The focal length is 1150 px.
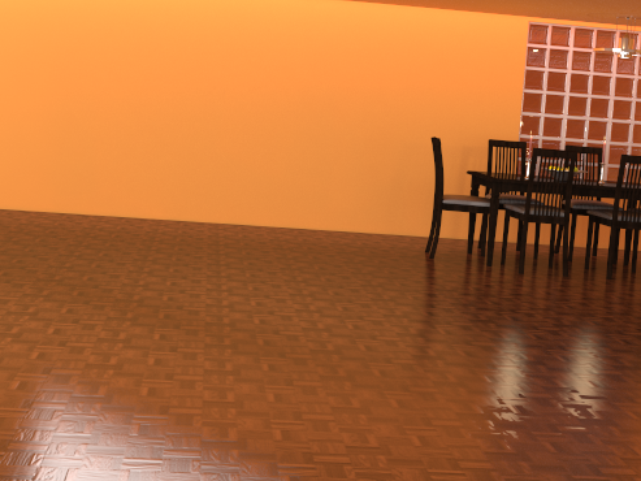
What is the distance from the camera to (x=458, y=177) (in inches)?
348

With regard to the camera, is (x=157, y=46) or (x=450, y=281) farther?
(x=157, y=46)

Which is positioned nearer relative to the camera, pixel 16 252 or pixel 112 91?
pixel 16 252

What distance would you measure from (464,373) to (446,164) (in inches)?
177

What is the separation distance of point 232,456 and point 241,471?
0.12 m

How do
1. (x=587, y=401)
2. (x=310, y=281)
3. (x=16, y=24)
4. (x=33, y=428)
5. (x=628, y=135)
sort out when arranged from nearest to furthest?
(x=33, y=428) → (x=587, y=401) → (x=310, y=281) → (x=16, y=24) → (x=628, y=135)

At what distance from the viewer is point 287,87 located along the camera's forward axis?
8.63 m

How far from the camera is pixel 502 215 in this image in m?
8.91

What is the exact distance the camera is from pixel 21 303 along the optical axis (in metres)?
5.18

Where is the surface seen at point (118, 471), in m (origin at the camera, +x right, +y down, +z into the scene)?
(-0.53, 0.60, 3.10)

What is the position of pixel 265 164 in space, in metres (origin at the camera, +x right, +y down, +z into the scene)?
(-0.41, -0.58, 8.69)

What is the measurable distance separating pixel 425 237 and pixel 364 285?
100 inches

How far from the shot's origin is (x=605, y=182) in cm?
792

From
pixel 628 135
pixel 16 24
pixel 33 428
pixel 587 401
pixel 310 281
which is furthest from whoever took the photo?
pixel 628 135

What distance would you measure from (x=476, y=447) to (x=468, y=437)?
0.10 m

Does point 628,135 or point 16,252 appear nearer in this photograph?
point 16,252

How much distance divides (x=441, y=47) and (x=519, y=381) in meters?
4.72

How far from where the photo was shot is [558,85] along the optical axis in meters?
8.84

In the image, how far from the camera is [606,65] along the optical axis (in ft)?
29.0

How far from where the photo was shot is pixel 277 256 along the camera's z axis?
7217 millimetres

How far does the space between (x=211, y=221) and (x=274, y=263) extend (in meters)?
1.88

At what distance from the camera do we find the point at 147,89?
8534mm

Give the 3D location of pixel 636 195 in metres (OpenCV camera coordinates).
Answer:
(2.02, -0.29, 7.32)
